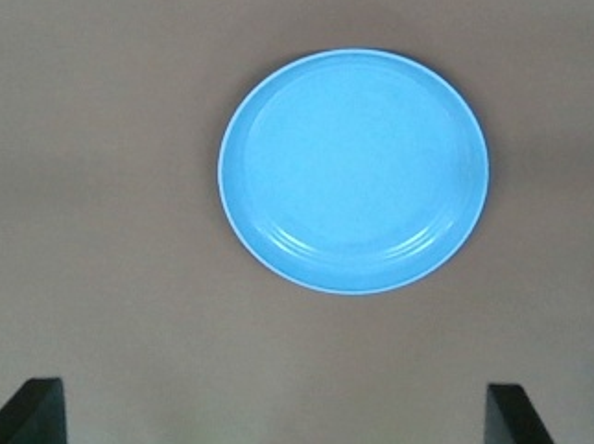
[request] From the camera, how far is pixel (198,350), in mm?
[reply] 630 mm
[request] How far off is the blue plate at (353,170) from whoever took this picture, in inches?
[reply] 21.1 in
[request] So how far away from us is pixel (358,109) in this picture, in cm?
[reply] 51.5 cm
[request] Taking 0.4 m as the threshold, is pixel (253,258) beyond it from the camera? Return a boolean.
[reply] true
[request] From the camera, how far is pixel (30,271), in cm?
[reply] 60.4 cm
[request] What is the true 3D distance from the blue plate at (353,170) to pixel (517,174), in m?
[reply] 0.126 m
